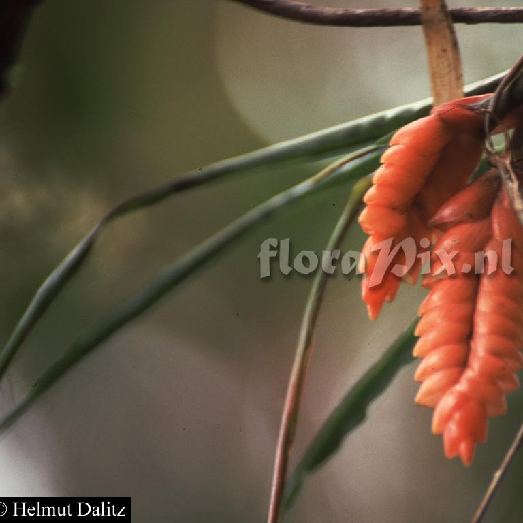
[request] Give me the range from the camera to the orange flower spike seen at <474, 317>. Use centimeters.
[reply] roughly 25.0 centimetres
